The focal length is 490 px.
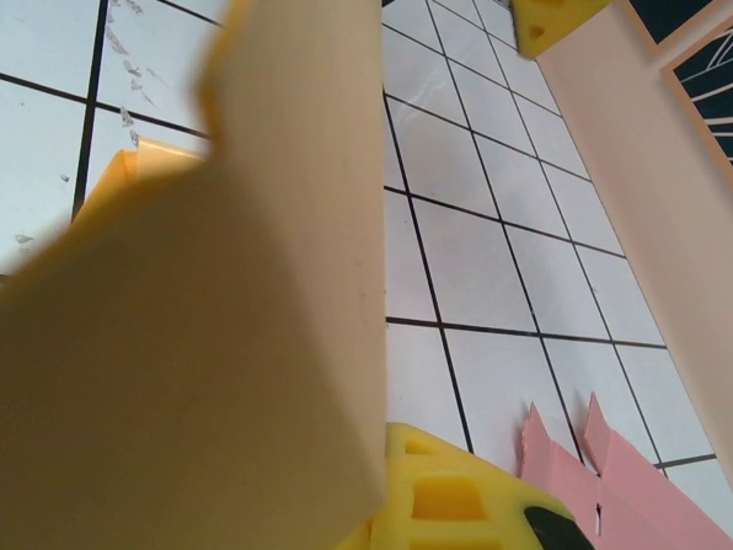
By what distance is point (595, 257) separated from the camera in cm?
47.1

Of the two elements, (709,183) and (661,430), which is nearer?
(661,430)

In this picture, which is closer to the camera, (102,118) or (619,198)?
(102,118)

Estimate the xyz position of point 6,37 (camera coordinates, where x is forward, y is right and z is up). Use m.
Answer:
(0.222, -0.168, 0.111)

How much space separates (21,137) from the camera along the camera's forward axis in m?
0.204

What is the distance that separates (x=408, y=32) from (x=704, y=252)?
367mm

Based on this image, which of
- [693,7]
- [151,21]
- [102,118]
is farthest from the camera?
[693,7]

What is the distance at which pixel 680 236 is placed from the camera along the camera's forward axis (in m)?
0.511

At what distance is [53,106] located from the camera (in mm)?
220

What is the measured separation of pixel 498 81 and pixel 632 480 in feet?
1.351

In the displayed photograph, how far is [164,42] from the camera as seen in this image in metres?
0.278

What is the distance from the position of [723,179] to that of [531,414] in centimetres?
36.1

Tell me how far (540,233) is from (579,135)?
0.820 feet

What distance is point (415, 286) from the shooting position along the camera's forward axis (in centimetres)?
30.5

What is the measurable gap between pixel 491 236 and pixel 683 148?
299 millimetres

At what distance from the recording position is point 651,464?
13.85 inches

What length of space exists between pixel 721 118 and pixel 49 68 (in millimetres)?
583

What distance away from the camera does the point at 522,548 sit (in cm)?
5.5

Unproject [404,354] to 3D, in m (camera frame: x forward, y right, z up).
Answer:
(0.272, 0.021, -0.045)

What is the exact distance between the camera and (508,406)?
302 mm

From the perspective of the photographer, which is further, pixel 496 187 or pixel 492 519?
pixel 496 187

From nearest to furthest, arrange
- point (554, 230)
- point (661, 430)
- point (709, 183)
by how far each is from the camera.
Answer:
point (661, 430)
point (554, 230)
point (709, 183)

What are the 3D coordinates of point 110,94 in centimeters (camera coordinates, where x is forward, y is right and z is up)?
(24.1, -12.9, 9.1)
